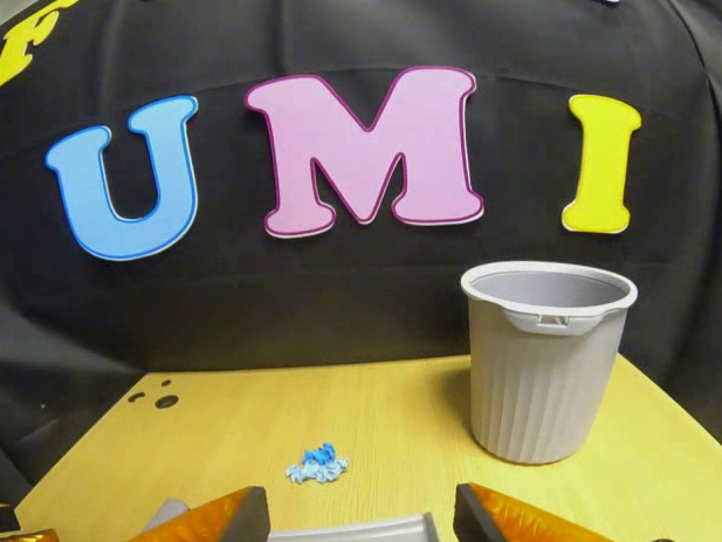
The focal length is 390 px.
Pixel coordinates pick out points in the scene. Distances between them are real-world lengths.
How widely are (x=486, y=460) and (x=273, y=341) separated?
45.7 cm

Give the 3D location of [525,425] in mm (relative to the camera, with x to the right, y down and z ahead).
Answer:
(195, 195, 368)

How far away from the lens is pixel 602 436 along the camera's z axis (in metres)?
0.395

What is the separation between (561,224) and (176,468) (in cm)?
81.0

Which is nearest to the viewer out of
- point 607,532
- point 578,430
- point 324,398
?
point 607,532

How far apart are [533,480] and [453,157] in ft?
1.834

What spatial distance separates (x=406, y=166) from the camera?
23.66 inches

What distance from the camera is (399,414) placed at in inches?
20.85

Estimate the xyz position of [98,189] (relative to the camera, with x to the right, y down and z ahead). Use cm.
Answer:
(-47.5, -19.6, 55.4)

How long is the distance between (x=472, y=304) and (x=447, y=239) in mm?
245

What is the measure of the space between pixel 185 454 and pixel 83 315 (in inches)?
16.96

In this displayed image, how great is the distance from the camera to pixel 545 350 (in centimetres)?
34.1

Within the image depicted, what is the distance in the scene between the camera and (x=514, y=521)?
89 mm

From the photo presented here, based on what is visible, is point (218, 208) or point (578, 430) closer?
point (578, 430)

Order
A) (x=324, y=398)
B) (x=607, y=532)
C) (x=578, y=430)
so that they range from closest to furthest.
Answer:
(x=607, y=532) → (x=578, y=430) → (x=324, y=398)

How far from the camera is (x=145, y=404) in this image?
61.1 centimetres

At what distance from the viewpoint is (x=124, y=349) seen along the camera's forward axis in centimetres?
67.5

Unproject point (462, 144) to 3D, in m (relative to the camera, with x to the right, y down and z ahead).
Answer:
(0.171, -0.250, 0.591)

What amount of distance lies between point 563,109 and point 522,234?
29.9 cm

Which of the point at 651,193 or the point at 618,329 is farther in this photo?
the point at 651,193

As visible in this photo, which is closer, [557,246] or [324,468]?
[324,468]

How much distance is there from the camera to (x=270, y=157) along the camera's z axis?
23.05 inches

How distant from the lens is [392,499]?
354 mm
